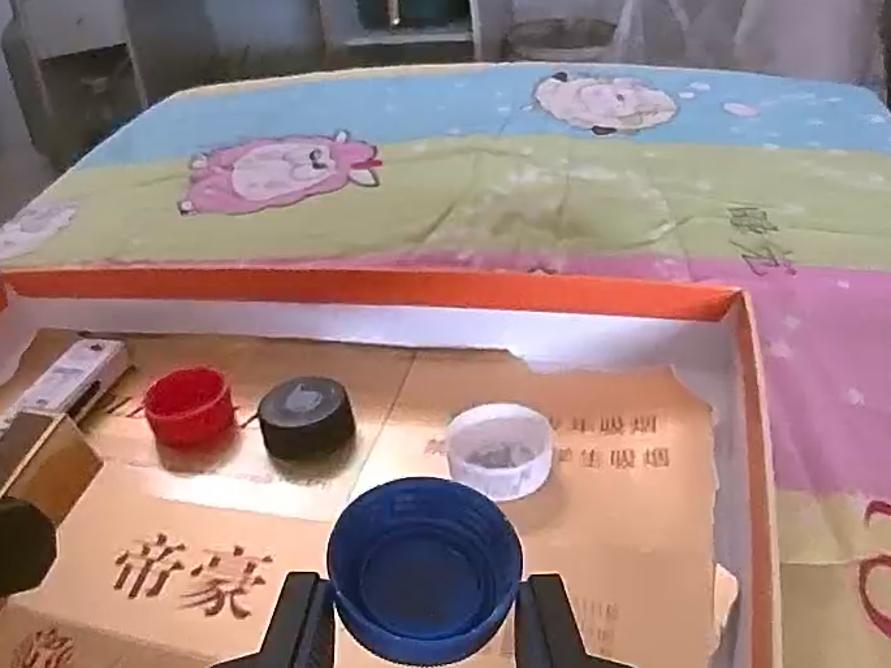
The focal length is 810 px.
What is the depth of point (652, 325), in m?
0.253
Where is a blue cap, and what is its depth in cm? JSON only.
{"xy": [425, 571], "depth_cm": 12.8}
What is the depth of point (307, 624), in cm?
10.3
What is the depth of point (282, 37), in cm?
185.6
